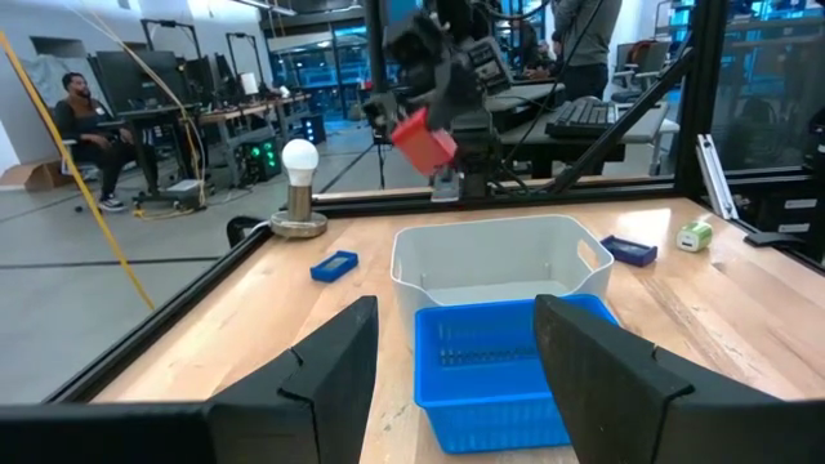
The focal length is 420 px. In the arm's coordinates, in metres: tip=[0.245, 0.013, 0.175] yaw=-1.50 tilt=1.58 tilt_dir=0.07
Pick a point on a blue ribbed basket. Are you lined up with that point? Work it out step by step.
Blue ribbed basket: pixel (505, 406)
Spot straight below the gripper: below the picture
Offset right in the picture ≈ 0.031 m
Offset up in the picture ≈ 0.105 m
Picture right, in the arm's axes = (cos(yaw), sin(yaw)) = (cos(-1.50), sin(-1.50)) = (0.071, -0.997)
Picture up, in the arm's axes = (-sin(yaw), cos(yaw)) = (0.997, 0.071)
Move = offset right * picture right + offset up * picture up = 0.031 * (0.071, -0.997) + 0.105 * (0.997, 0.071) = (0.107, -0.023) m
Target = tip + move = (0.245, 0.013) + (0.107, -0.023) = (0.352, -0.010) m
Length of the move = sqrt(0.107^2 + (-0.023)^2) = 0.109 m
Lined up (within 0.02 m)? 0.109 >= 0.02, so no
